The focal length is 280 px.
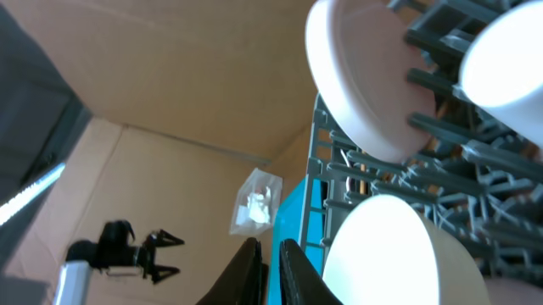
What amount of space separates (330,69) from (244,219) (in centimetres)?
96.6

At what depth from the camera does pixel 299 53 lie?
1.917 ft

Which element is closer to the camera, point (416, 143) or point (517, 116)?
point (517, 116)

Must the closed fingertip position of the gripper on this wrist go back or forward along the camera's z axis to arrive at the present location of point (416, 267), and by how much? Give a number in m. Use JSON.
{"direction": "forward", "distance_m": 0.044}

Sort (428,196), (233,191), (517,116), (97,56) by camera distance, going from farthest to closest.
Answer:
(233,191) → (97,56) → (428,196) → (517,116)

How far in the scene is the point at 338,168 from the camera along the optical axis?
0.389 m

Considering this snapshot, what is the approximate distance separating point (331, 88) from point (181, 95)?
2.518 ft

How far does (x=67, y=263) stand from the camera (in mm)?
671

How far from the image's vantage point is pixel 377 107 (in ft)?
0.760

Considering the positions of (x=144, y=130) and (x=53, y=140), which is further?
(x=53, y=140)

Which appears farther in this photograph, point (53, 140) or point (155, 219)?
point (53, 140)

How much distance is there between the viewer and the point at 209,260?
1.209 meters

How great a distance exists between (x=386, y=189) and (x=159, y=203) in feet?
3.774

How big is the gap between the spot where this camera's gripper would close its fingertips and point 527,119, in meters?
0.152

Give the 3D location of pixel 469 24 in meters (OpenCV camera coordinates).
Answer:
(0.216, -0.138, 0.294)

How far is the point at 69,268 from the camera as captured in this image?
663 mm

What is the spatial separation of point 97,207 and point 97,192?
0.206ft

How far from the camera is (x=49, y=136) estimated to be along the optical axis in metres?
2.617

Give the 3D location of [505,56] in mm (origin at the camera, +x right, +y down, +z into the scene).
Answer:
(128, -52, 148)

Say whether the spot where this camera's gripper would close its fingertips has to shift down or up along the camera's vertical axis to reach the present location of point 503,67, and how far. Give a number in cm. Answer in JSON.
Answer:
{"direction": "up", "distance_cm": 8.0}

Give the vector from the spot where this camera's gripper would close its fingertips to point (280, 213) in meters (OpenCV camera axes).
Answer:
(0.033, 0.147, 0.715)

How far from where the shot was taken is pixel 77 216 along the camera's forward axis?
3.807 ft

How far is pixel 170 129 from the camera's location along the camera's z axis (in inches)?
48.83

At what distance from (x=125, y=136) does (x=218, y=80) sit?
2.544 ft

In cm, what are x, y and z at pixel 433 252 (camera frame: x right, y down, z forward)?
(8.1, 4.9, 13.3)

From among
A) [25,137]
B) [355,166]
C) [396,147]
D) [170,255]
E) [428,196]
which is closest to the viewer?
[396,147]

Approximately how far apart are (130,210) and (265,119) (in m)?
0.758
